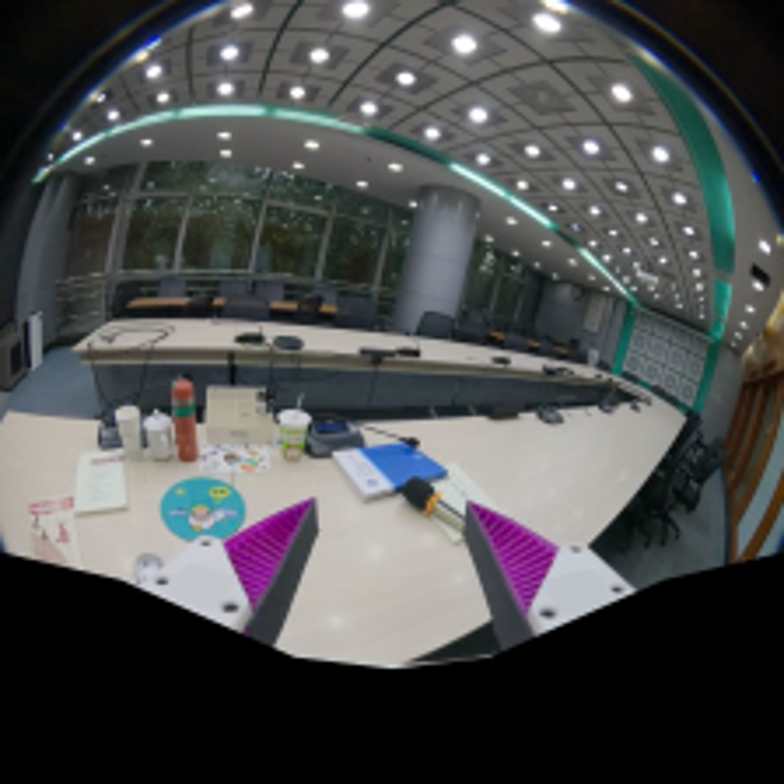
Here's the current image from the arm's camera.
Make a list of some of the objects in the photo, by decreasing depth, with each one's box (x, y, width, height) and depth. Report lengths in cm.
- black office chair: [455, 312, 35, 34]; 490.7 cm
- black office chair: [504, 332, 24, 22]; 454.3 cm
- black office chair: [256, 280, 28, 21]; 435.0 cm
- black office chair: [416, 312, 39, 28]; 411.6 cm
- black office chair: [336, 294, 42, 35]; 361.0 cm
- black office chair: [158, 276, 28, 22]; 328.0 cm
- black office chair: [294, 294, 28, 32]; 326.7 cm
- black office chair: [224, 294, 46, 28]; 277.4 cm
- green white cup: [280, 410, 32, 52]; 78.8 cm
- black conference microphone: [402, 476, 64, 56]; 74.8 cm
- red bottle: [172, 378, 28, 84]; 63.7 cm
- white bottle: [144, 410, 31, 52]; 62.2 cm

